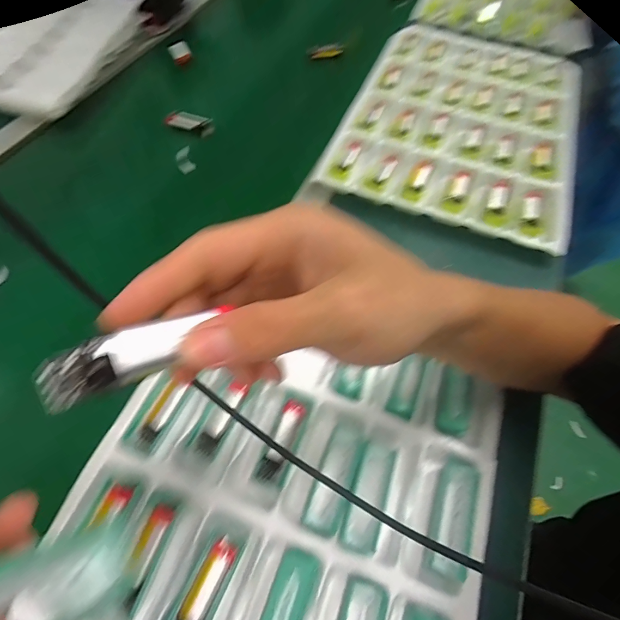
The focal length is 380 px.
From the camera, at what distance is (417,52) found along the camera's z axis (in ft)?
2.108

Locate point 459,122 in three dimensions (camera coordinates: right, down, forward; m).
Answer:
(0.214, -0.270, 0.541)

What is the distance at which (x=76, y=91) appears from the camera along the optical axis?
555 mm

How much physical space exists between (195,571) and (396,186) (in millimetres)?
454

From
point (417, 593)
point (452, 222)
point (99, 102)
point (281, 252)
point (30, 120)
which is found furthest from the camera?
point (99, 102)

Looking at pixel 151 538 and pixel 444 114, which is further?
pixel 444 114

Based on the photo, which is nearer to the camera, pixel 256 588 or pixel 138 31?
pixel 256 588

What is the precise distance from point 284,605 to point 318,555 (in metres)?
0.038

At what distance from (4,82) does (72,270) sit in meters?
0.284

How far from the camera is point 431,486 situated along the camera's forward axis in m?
0.325

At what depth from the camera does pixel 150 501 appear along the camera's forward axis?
0.300 meters

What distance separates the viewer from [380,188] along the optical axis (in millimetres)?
478

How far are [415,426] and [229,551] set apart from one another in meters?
0.181

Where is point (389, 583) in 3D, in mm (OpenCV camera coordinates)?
(58, 199, 274)

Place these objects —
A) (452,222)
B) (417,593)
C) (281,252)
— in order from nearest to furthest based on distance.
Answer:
1. (281,252)
2. (417,593)
3. (452,222)

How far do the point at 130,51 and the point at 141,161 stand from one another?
0.665 ft

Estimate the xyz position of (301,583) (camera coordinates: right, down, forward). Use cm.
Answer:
(-0.6, 19.7, 27.0)

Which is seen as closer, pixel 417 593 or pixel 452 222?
pixel 417 593

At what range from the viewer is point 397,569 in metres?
0.277

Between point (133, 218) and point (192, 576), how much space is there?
54.7cm

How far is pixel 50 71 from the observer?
0.559 meters

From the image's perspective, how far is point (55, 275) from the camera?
62.5cm

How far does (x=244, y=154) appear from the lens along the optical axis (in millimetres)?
560
